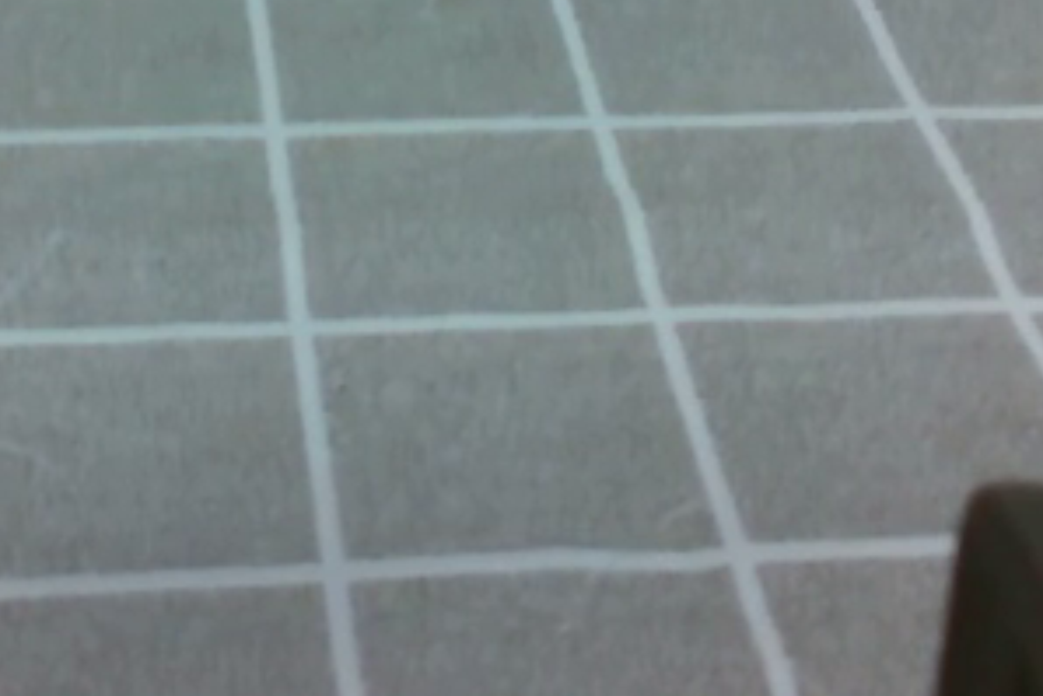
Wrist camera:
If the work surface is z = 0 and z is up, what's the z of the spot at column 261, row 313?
around 0.000 m
